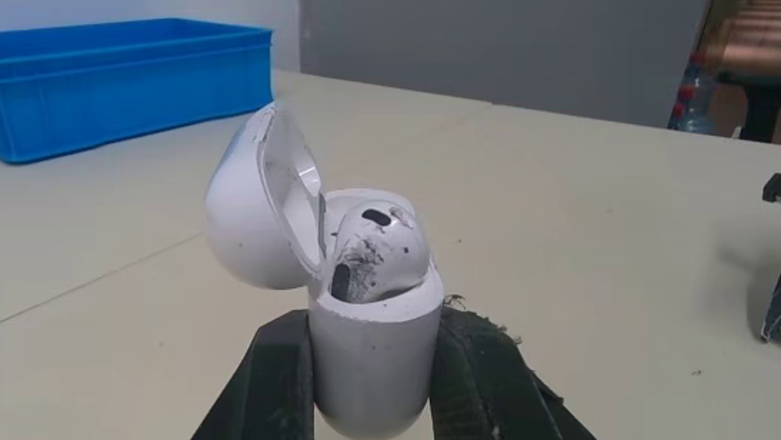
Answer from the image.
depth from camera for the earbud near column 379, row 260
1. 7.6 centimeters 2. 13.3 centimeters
1
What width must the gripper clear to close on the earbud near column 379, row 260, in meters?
0.013 meters
